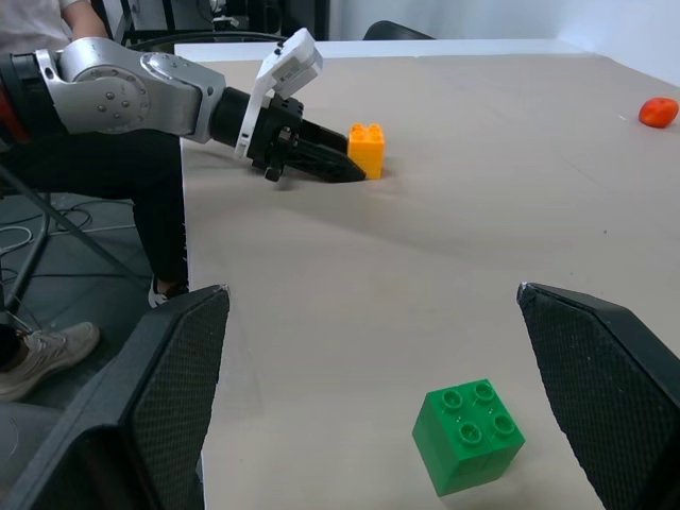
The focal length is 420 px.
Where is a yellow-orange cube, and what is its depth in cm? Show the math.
Pixel: (367, 140)
Opposite edges: (364, 172), (367, 127)
Size in the image = √((367 − 364)² + (172 − 127)²) = 45 px
Actual size ≈ 4.1 cm
Distance from the camera = focal length × actual size / size in the image = 420 × 4.1 / 45 = 38.3 cm
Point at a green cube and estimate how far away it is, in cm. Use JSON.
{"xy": [465, 435], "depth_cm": 17.0}
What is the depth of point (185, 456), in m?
0.072
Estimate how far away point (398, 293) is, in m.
0.274
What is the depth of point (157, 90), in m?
0.316
